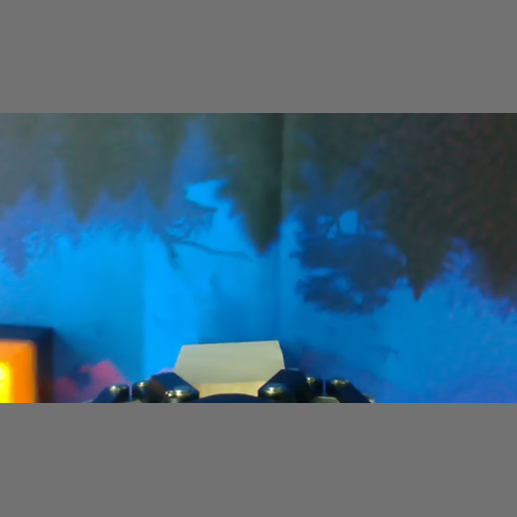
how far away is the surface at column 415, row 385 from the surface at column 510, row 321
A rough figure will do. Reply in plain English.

The distance of the surface at column 510, row 321 from the surface at column 415, row 385 is about 7cm.

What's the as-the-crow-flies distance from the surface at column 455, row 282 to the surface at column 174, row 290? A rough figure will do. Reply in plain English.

A straight line from the surface at column 455, row 282 to the surface at column 174, row 290 would be 17cm long.

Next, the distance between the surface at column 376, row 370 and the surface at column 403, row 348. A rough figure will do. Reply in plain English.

The surface at column 376, row 370 and the surface at column 403, row 348 are 2cm apart.

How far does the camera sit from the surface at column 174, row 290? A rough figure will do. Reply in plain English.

In camera coordinates, the surface at column 174, row 290 has a depth of 29cm.

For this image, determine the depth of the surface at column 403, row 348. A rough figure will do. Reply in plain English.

The z-distance from the camera to the surface at column 403, row 348 is 31cm.

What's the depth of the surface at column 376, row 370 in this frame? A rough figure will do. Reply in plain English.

From the viewpoint of this photo, the surface at column 376, row 370 is 31cm away.

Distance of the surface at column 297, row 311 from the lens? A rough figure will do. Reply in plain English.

Seen from the camera, the surface at column 297, row 311 lies at a depth of 30cm.

